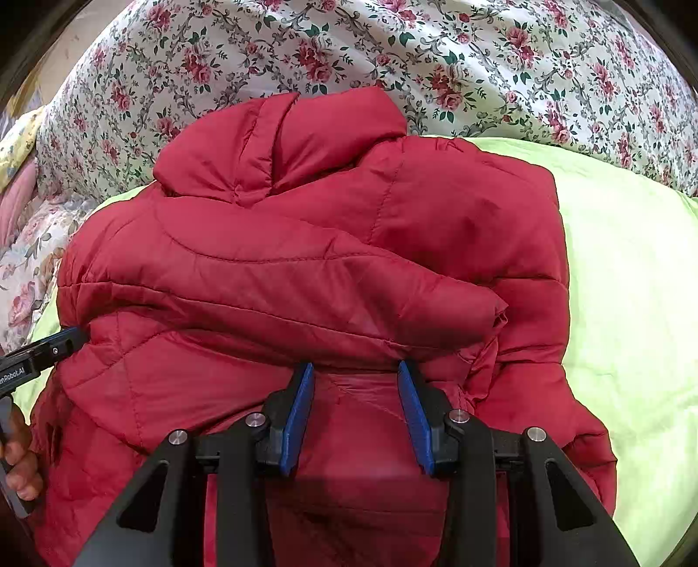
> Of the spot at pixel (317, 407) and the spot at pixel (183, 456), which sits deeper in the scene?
The spot at pixel (317, 407).
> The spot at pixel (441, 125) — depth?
25 centimeters.
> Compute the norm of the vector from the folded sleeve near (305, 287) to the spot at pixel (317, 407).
5 centimeters.
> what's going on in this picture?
a puffy jacket is laid out on a bed-like surface, with one sleeve folded across it. two gripper jaws reach in from the bottom, and part of another gripper and someone's fingers show at the left edge. there's flowery fabric behind it all.
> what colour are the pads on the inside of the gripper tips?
blue
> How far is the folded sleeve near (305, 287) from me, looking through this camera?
11 centimeters.
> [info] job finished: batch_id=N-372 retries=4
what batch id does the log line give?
N-372
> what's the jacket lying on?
a light green sheet
